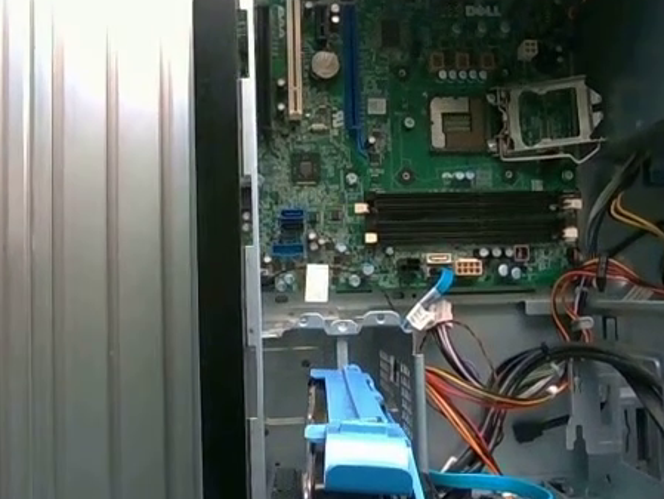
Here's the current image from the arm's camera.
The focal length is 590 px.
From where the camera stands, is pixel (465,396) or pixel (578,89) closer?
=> Going with pixel (465,396).
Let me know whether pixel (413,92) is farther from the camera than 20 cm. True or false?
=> True.
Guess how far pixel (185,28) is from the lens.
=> It's 44.0 cm away.
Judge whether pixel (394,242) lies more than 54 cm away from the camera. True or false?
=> False.
